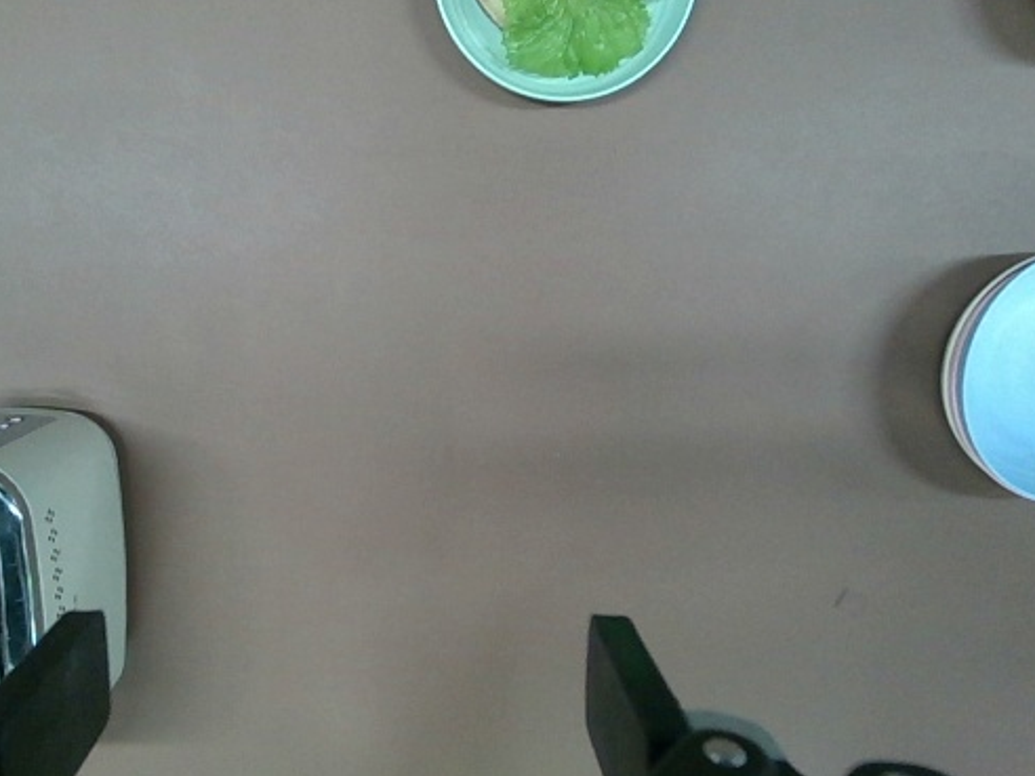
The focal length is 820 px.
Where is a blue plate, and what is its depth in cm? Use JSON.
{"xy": [1019, 379], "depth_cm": 63.2}
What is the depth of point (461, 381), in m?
0.656
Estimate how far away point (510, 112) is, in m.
0.630
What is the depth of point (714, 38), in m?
0.623
